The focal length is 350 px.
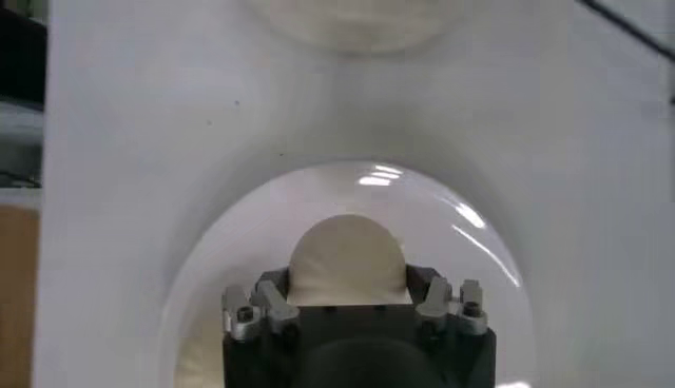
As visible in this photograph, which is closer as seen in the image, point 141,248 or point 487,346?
point 487,346

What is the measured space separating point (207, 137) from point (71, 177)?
121 millimetres

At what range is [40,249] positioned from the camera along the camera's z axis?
29.2 cm

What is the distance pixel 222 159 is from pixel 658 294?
0.44 meters

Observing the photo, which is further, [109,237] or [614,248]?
[614,248]

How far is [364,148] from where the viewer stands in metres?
0.32

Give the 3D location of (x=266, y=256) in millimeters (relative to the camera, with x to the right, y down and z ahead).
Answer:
(-63, 48, 298)

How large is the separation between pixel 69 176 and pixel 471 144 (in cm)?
36.4

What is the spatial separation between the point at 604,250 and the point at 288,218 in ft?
1.01

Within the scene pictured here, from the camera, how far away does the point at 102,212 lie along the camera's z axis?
29.9cm

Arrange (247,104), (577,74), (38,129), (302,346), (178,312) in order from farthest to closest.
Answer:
(38,129) > (577,74) > (247,104) > (178,312) > (302,346)

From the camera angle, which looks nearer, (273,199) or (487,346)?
(487,346)

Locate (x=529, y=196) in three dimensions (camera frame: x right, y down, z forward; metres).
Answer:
(0.184, -0.003, 0.334)

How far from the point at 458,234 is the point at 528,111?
0.479 ft

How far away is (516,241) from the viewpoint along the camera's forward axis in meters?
0.33

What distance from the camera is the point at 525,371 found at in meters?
0.30

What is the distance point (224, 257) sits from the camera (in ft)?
0.94

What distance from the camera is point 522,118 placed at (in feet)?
1.11

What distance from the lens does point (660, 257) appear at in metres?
0.34

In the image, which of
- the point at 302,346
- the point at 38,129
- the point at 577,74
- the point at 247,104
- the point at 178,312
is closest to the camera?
the point at 302,346

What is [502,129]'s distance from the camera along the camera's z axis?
0.34 meters

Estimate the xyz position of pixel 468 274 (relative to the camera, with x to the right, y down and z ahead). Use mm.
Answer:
(116, 67, 312)

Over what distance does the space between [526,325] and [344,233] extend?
0.651ft
